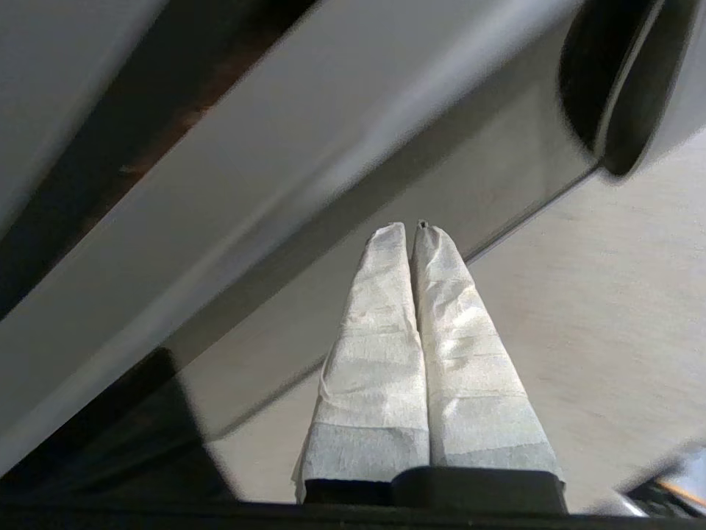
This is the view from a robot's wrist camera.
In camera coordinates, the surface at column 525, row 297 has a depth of 332 mm.
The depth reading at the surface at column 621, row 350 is 309 mm.
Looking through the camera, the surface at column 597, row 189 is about 316 mm away.
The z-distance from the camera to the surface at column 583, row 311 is 318 mm.
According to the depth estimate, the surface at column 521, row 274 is 334 mm from the camera.
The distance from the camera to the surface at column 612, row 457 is 309 mm.
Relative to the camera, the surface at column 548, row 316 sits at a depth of 326 mm.
